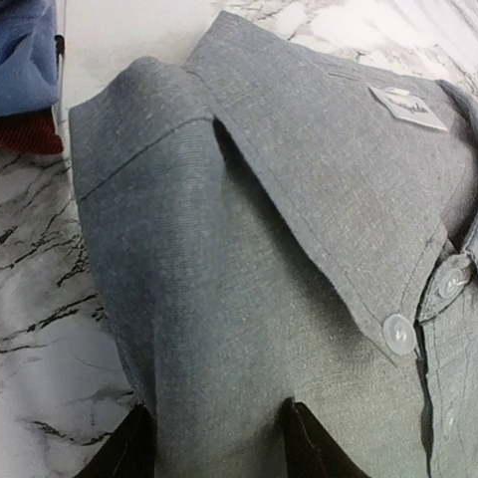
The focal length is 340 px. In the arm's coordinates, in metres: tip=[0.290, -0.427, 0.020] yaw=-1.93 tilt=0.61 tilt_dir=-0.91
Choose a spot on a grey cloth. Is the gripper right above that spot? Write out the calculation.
Grey cloth: pixel (266, 214)
Going straight down, the gripper lands at: (219, 420)
Gap right in the image ≈ 0.014 m
Gap up in the image ≈ 0.062 m
Image right, in the arm's axes = (cos(yaw), sin(yaw)) = (cos(-1.93), sin(-1.93)) = (-0.352, -0.936)
Image up, in the arm's axes = (-sin(yaw), cos(yaw)) = (0.936, -0.352)
Move = gap right · image right + gap up · image up = 0.014 · (-0.352, -0.936) + 0.062 · (0.936, -0.352) = (0.053, -0.035) m
Goal = tip + move = (0.290, -0.427) + (0.053, -0.035) = (0.343, -0.462) m
Distance to move = √(0.053² + (-0.035)²) = 0.064 m
Lined up (within 0.02 m)? 0.064 ≥ 0.02, so no
